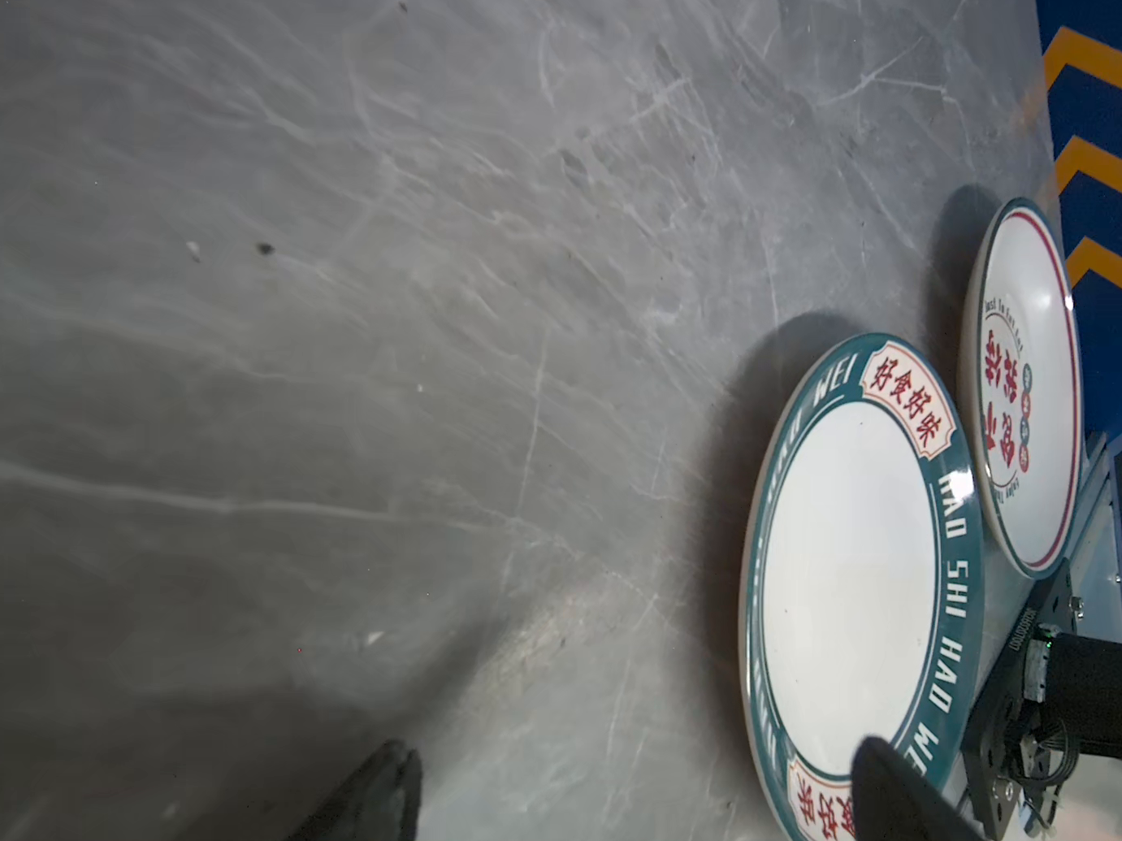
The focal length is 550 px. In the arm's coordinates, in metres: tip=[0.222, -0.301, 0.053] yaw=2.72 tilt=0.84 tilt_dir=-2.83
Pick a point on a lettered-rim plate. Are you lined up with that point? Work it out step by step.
Lettered-rim plate: at (846, 379)
Spot straight below the gripper: (514, 706)
Offset right in the picture: about 0.123 m
Offset up in the picture: about 0.084 m
Picture right, in the arm's axes = (cos(yaw), sin(yaw)) = (cos(2.72), sin(2.72)) = (-0.912, 0.409)
Picture up, in the arm's axes = (-sin(yaw), cos(yaw)) = (-0.409, -0.912)
Move = offset right * picture right + offset up * picture up = 0.123 * (-0.912, 0.409) + 0.084 * (-0.409, -0.912) = (-0.147, -0.026) m
New position = tip + move = (0.222, -0.301) + (-0.147, -0.026) = (0.075, -0.327) m
Length of the move = sqrt((-0.147)^2 + (-0.026)^2) = 0.149 m
Lined up (within 0.02 m)? 0.149 >= 0.02, so no
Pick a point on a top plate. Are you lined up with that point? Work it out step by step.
Top plate: at (1020, 389)
Spot straight below the gripper: (514, 706)
Offset right in the picture: about 0.353 m
Offset up in the picture: about 0.107 m
Picture right, in the arm's axes = (cos(yaw), sin(yaw)) = (cos(2.72), sin(2.72)) = (-0.912, 0.409)
Picture up, in the arm's axes = (-sin(yaw), cos(yaw)) = (-0.409, -0.912)
Move = offset right * picture right + offset up * picture up = 0.353 * (-0.912, 0.409) + 0.107 * (-0.409, -0.912) = (-0.366, 0.047) m
New position = tip + move = (0.222, -0.301) + (-0.366, 0.047) = (-0.144, -0.254) m
Length of the move = sqrt((-0.366)^2 + 0.047^2) = 0.369 m
Lined up (within 0.02 m)? 0.369 >= 0.02, so no
